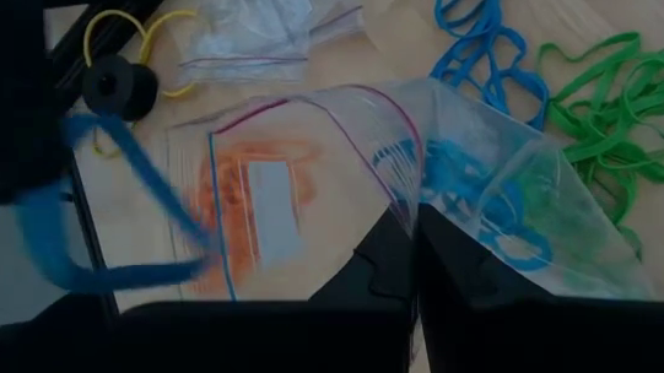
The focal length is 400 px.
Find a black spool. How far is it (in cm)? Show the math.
Location: (119, 82)
Edges: (83, 78), (156, 96)
Apparent size = √((156 − 83)² + (96 − 78)²) = 75 px
True size ≈ 7.7 cm
Distance from the camera = focal length × true size / apparent size = 400 × 7.7 / 75 = 41.1 cm
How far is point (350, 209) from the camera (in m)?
0.314
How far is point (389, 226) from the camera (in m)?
0.087
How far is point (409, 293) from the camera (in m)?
0.061
